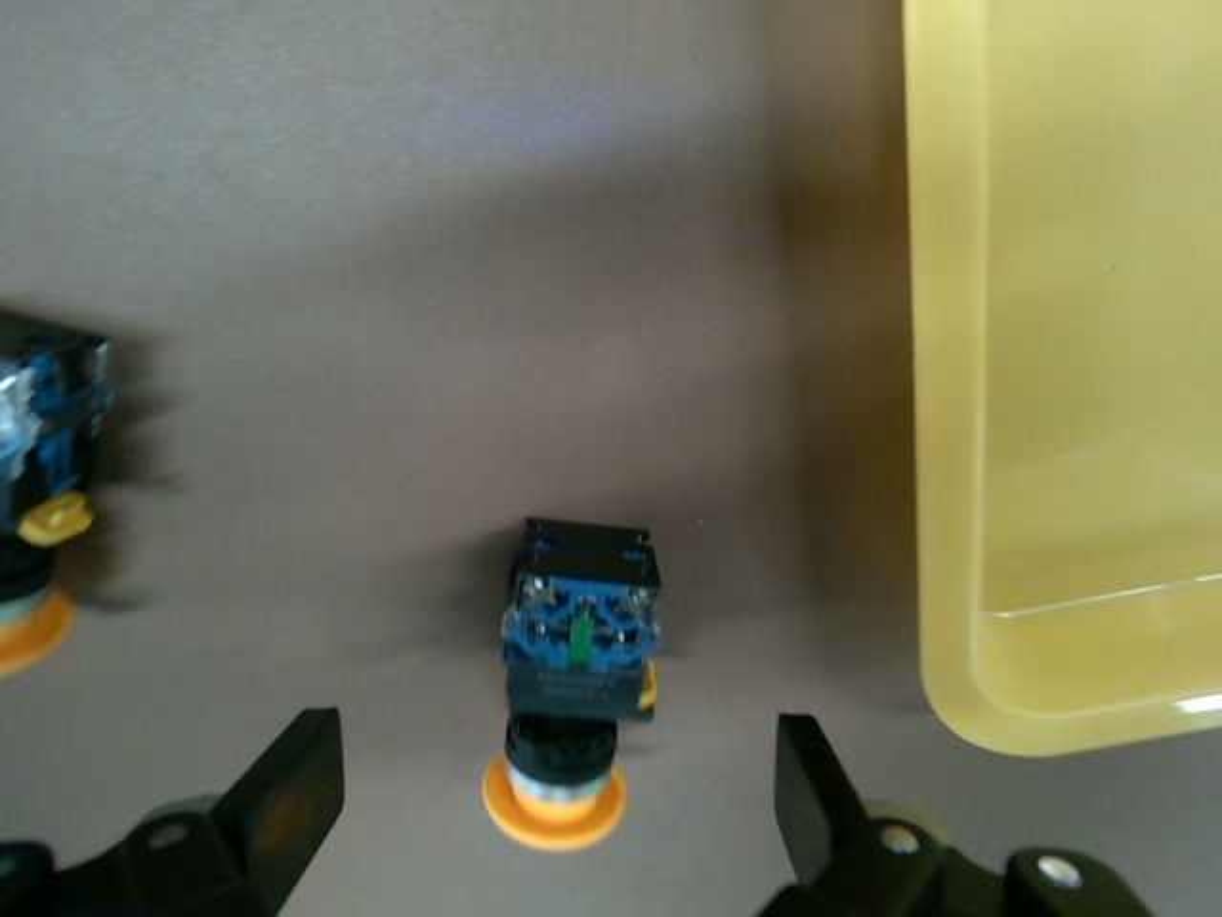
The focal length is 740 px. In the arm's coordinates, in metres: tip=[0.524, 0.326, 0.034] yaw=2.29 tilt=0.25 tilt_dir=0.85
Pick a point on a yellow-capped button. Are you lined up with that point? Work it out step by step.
Yellow-capped button: at (573, 660)
Spot straight below the gripper: (567, 703)
Error right in the image ~ 0.001 m
Error up in the image ~ 0.012 m
Image right, in the arm's axes = (cos(yaw), sin(yaw)) = (cos(2.29), sin(2.29)) = (-0.659, 0.752)
Image up, in the arm's axes = (-sin(yaw), cos(yaw)) = (-0.752, -0.659)
Move = error right * image right + error up * image up = 0.001 * (-0.659, 0.752) + 0.012 * (-0.752, -0.659) = (-0.010, -0.007) m
New position = tip + move = (0.524, 0.326) + (-0.010, -0.007) = (0.514, 0.319) m
Length of the move = sqrt((-0.010)**2 + (-0.007)**2) = 0.012 m
Lined up (within 0.02 m)? 0.012 < 0.02, so yes
